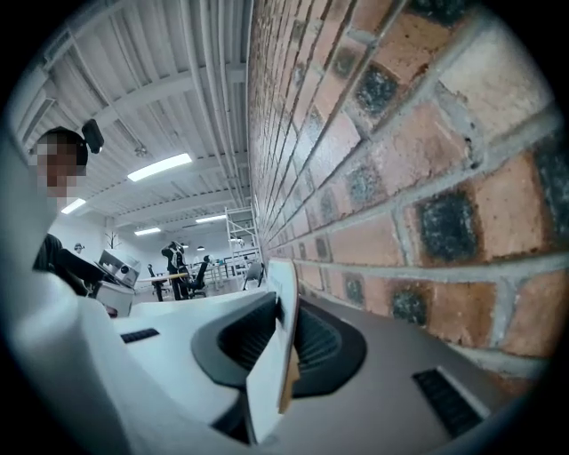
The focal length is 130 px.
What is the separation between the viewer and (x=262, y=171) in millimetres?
754

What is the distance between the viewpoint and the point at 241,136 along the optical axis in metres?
2.13

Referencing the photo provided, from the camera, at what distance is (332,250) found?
19.9 cm

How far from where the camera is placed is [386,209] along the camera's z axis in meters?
0.10

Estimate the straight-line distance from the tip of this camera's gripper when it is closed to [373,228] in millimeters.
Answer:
107

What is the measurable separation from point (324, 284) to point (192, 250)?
17.080 feet

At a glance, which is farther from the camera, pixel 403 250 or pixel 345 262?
pixel 345 262

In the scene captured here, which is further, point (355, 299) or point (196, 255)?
point (196, 255)

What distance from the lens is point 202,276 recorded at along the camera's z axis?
2983 mm

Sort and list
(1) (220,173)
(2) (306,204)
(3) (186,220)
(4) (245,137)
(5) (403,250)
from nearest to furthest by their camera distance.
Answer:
(5) (403,250), (2) (306,204), (4) (245,137), (1) (220,173), (3) (186,220)

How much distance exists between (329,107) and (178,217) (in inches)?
212.65

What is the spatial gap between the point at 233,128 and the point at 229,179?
3.923ft

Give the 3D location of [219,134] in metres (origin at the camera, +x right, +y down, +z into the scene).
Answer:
(-0.990, -1.402, 1.691)

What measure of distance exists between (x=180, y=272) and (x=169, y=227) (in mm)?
2216

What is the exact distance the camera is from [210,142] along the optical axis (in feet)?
6.78

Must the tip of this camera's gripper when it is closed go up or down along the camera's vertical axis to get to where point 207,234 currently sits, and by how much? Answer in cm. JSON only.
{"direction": "down", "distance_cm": 21.4}

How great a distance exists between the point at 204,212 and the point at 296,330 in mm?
4981

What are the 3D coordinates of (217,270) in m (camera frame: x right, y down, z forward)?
(-2.231, 1.470, 4.095)

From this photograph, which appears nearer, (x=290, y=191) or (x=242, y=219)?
(x=290, y=191)

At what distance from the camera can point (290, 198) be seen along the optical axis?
0.36m

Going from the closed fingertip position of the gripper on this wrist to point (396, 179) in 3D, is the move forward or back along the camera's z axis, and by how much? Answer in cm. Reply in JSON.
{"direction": "back", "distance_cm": 2.4}

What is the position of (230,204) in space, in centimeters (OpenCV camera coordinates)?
(-177.1, -72.1, 423.6)

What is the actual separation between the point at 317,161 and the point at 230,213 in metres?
3.17

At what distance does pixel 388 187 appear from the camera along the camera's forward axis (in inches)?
3.64

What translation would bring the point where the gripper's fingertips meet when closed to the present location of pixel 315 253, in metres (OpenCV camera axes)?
(0.069, 0.001, 0.156)

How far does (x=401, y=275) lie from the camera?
3.53 inches

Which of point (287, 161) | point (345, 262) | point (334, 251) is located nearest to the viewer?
point (345, 262)
